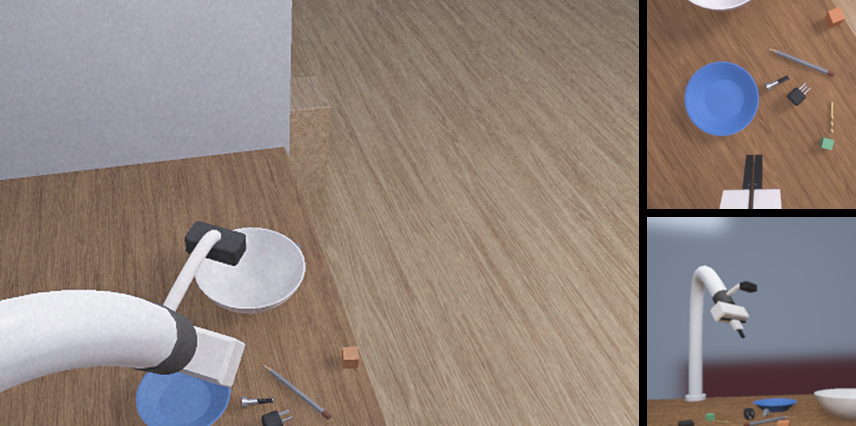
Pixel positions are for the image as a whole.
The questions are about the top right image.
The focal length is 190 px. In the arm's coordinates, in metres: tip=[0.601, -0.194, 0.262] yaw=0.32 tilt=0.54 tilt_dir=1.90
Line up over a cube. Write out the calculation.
Cube: pixel (834, 17)
Spot straight below the gripper: (763, 128)
Offset right in the picture ≈ 0.141 m
Offset up in the picture ≈ 0.208 m
Picture right, in the arm's axes = (cos(yaw), sin(yaw)) = (cos(0.32), sin(0.32)) = (0.949, 0.315)
Picture up, in the arm's axes = (-sin(yaw), cos(yaw)) = (-0.315, 0.949)
Move = offset right · picture right + offset up · picture up = 0.141 · (0.949, 0.315) + 0.208 · (-0.315, 0.949) = (0.068, 0.242) m
Goal = tip + move = (0.601, -0.194) + (0.068, 0.242) = (0.669, 0.048) m
Length of the move = √(0.068² + 0.242²) = 0.251 m
Lined up to begin with (within 0.02 m)? 0.251 ≥ 0.02, so no
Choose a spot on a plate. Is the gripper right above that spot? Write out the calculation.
Plate: pixel (721, 98)
Spot straight below the gripper: (763, 128)
Offset right in the picture ≈ -0.081 m
Offset up in the picture ≈ 0.061 m
Picture right, in the arm's axes = (cos(yaw), sin(yaw)) = (cos(0.32), sin(0.32)) = (0.949, 0.315)
Picture up, in the arm's axes = (-sin(yaw), cos(yaw)) = (-0.315, 0.949)
Move = offset right · picture right + offset up · picture up = -0.081 · (0.949, 0.315) + 0.061 · (-0.315, 0.949) = (-0.096, 0.032) m
Goal = tip + move = (0.601, -0.194) + (-0.096, 0.032) = (0.505, -0.162) m
Length of the move = √((-0.096)² + 0.032²) = 0.101 m
Lined up (within 0.02 m)? 0.101 ≥ 0.02, so no
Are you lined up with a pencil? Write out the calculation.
Pencil: pixel (803, 62)
Spot straight below the gripper: (763, 128)
Offset right in the picture ≈ 0.084 m
Offset up in the picture ≈ 0.128 m
Picture right, in the arm's axes = (cos(yaw), sin(yaw)) = (cos(0.32), sin(0.32)) = (0.949, 0.315)
Picture up, in the arm's axes = (-sin(yaw), cos(yaw)) = (-0.315, 0.949)
Move = offset right · picture right + offset up · picture up = 0.084 · (0.949, 0.315) + 0.128 · (-0.315, 0.949) = (0.039, 0.148) m
Goal = tip + move = (0.601, -0.194) + (0.039, 0.148) = (0.640, -0.046) m
Length of the move = √(0.039² + 0.148²) = 0.153 m
Lined up (within 0.02 m)? 0.153 ≥ 0.02, so no
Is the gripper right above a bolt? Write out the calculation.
Bolt: pixel (776, 82)
Spot straight below the gripper: (763, 128)
Offset right in the picture ≈ 0.028 m
Offset up in the picture ≈ 0.089 m
Picture right, in the arm's axes = (cos(yaw), sin(yaw)) = (cos(0.32), sin(0.32)) = (0.949, 0.315)
Picture up, in the arm's axes = (-sin(yaw), cos(yaw)) = (-0.315, 0.949)
Move = offset right · picture right + offset up · picture up = 0.028 · (0.949, 0.315) + 0.089 · (-0.315, 0.949) = (-0.001, 0.093) m
Goal = tip + move = (0.601, -0.194) + (-0.001, 0.093) = (0.600, -0.101) m
Length of the move = √((-0.001)² + 0.093²) = 0.093 m
Lined up (within 0.02 m)? 0.093 ≥ 0.02, so no
